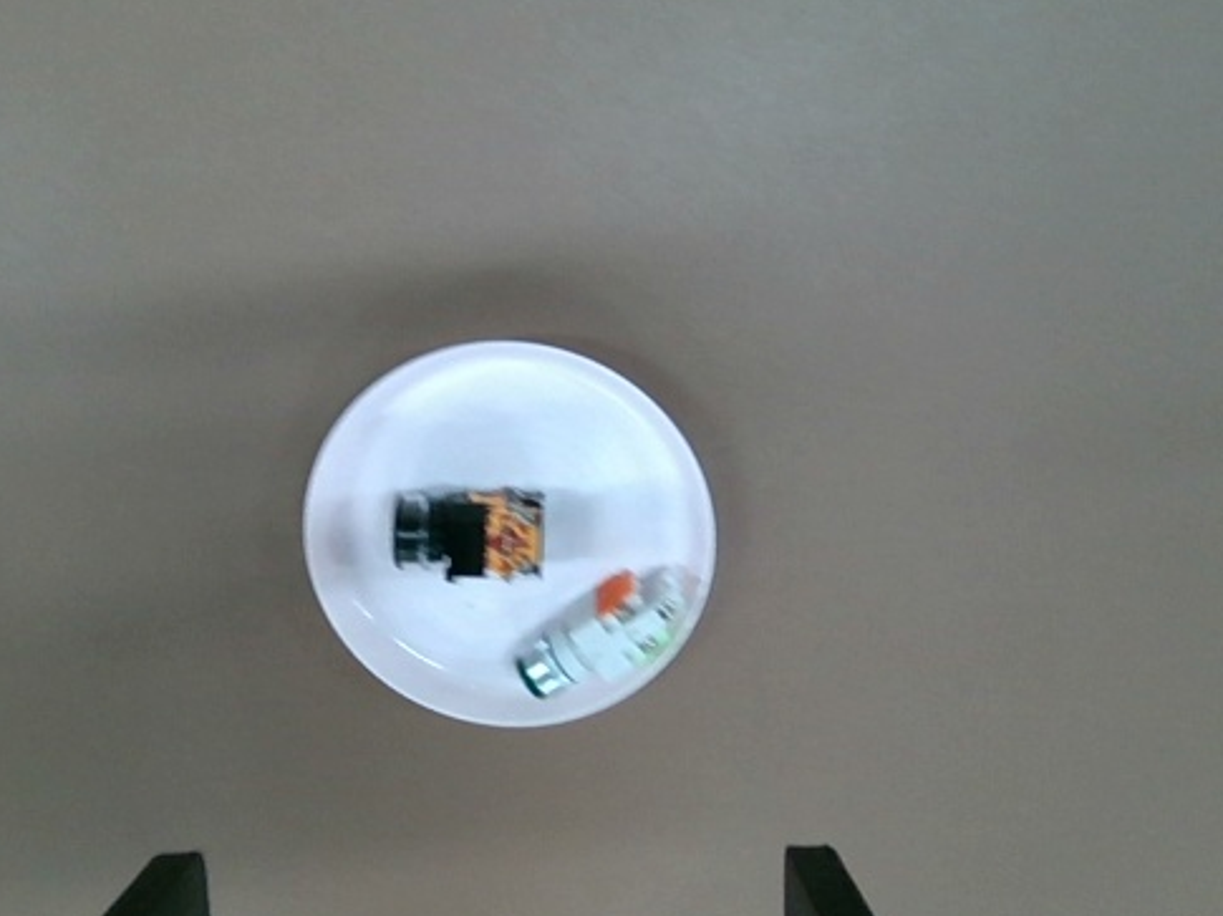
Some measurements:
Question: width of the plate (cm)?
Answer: 18.6 centimetres

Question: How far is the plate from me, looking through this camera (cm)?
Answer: 43.7 centimetres

